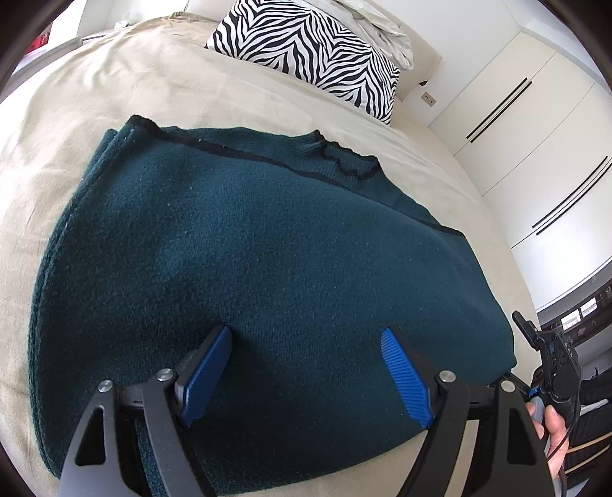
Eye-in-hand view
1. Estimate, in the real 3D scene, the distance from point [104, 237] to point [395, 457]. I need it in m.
0.235 m
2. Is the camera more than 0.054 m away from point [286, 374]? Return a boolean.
True
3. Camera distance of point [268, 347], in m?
0.115 m
